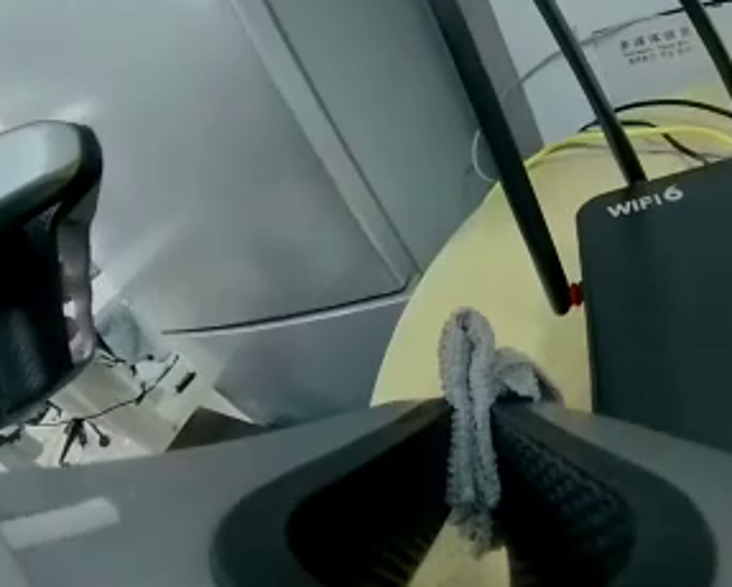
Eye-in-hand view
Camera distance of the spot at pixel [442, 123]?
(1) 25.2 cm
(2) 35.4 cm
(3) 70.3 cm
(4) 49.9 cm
(4)
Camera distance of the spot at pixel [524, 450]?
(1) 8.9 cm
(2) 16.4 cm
(1)
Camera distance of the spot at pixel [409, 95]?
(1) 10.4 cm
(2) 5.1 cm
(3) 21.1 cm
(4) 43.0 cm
(4)
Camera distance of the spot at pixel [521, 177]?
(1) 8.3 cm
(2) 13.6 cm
(2)
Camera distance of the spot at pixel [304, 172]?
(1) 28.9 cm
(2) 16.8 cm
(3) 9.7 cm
(1)
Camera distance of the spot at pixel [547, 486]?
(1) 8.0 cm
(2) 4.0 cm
(1)
